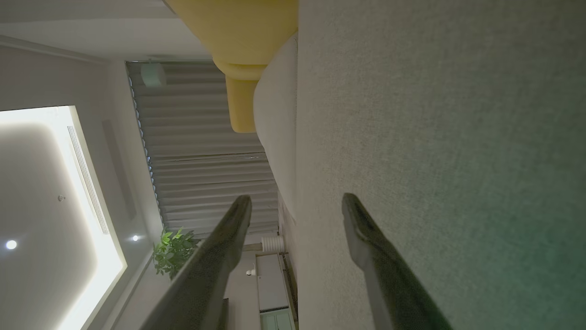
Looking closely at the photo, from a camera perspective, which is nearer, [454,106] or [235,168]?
[454,106]

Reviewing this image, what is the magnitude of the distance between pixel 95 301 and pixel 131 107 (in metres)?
2.614

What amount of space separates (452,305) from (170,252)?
12.166 ft

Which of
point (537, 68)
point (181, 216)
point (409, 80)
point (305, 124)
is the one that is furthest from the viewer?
point (181, 216)

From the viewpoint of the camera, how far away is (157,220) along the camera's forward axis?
384.4cm

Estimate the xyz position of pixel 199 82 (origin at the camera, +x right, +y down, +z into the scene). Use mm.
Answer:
(-1402, -1499, 3332)

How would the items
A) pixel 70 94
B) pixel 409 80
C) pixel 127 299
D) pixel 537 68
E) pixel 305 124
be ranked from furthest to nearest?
pixel 127 299 > pixel 70 94 > pixel 305 124 > pixel 409 80 > pixel 537 68

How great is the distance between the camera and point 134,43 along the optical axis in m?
2.143

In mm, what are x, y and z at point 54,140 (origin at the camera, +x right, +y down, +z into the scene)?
(-2623, -467, 2354)

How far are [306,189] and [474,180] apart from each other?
0.754ft

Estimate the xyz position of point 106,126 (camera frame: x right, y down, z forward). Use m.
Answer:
(-2.672, -0.817, 3.143)

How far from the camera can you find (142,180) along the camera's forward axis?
359.1 centimetres

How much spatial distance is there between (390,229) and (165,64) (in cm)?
398.7

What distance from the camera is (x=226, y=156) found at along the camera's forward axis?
147.33 inches

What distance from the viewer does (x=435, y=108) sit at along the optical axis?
104 mm

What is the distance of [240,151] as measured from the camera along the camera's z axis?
3.757 m

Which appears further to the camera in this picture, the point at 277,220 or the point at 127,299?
the point at 277,220

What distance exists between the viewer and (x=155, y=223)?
3.857 m

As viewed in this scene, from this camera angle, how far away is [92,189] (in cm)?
279.2

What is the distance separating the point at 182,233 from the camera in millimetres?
3488

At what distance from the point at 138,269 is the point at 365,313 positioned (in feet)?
14.092

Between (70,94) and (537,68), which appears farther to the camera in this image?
(70,94)

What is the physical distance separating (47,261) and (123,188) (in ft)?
4.527
